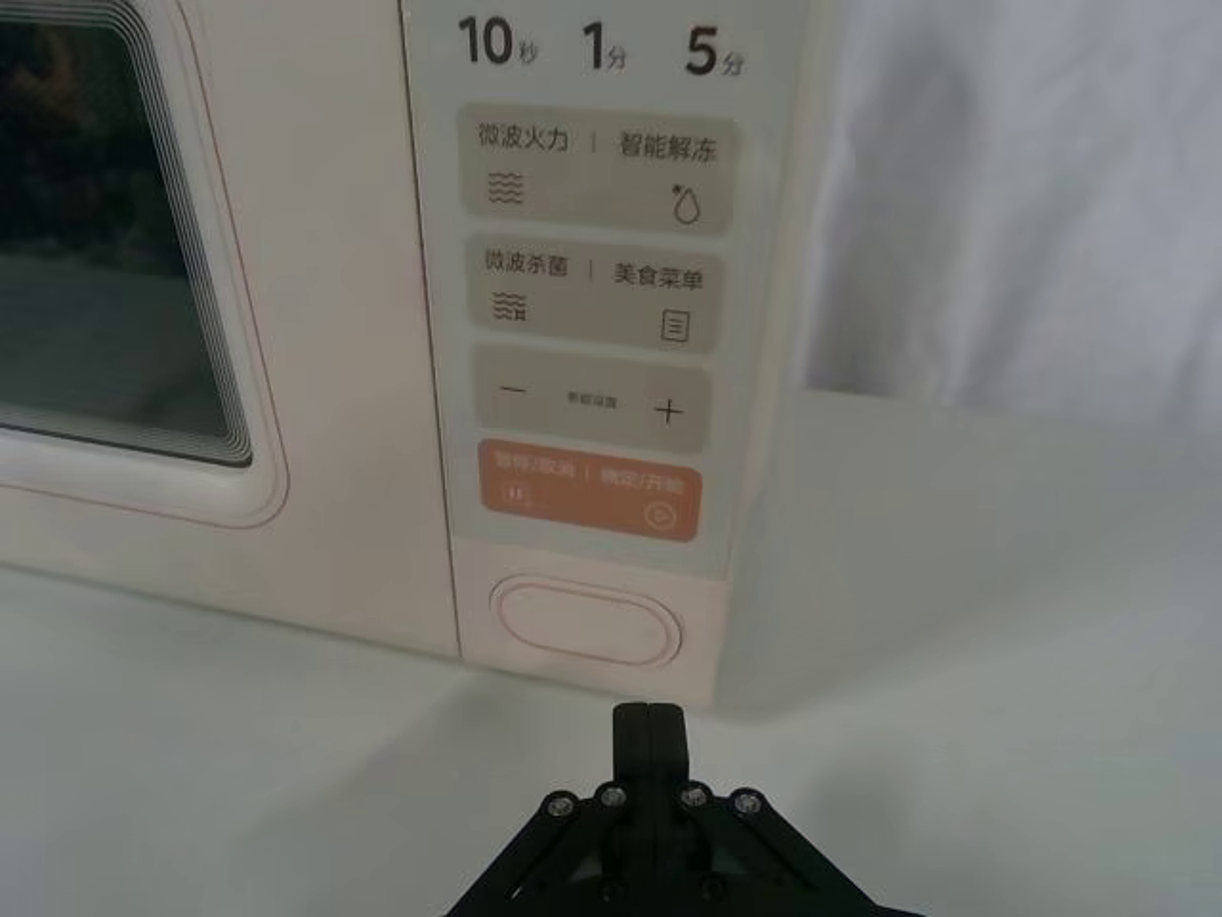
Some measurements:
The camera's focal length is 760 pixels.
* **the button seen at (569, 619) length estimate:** 6cm
